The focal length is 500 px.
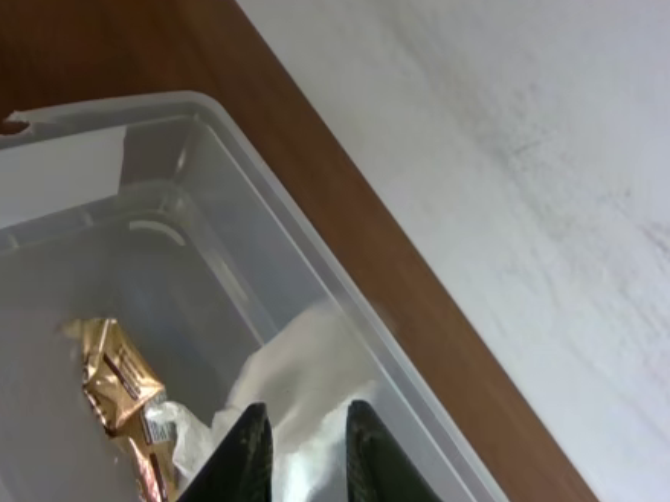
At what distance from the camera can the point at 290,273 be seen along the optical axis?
1.033 feet

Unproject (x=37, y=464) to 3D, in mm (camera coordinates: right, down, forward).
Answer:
(-154, 111, 247)

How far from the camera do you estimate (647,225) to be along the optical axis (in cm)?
33.1

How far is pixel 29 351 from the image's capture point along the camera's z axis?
27.3 centimetres

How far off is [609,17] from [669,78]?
0.169ft

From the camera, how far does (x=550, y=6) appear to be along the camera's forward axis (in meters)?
0.329

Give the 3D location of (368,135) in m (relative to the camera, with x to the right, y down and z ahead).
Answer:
(0.031, -0.109, 0.470)

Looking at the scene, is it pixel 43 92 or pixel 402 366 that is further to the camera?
pixel 43 92

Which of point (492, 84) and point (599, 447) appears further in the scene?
point (599, 447)

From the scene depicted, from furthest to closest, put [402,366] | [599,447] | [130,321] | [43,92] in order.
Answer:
[599,447] > [43,92] > [130,321] > [402,366]

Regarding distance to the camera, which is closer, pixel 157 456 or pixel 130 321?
pixel 157 456

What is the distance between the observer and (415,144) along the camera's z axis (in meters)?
0.436

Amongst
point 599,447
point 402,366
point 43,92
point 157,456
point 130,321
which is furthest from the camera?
point 599,447

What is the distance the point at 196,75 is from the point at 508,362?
0.387 metres

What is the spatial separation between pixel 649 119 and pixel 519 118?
8.2 centimetres

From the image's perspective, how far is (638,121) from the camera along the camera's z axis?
1.034 feet

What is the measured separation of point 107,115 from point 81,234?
9.6 cm

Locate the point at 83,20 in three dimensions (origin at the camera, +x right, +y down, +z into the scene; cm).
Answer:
(-22.4, -20.5, 42.9)

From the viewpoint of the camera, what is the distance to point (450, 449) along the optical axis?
262mm

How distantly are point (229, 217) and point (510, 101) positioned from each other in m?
0.220

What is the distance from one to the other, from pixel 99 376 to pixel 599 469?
39.1 cm

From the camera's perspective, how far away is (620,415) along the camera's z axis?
38.4 centimetres

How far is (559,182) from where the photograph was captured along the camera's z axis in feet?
1.182
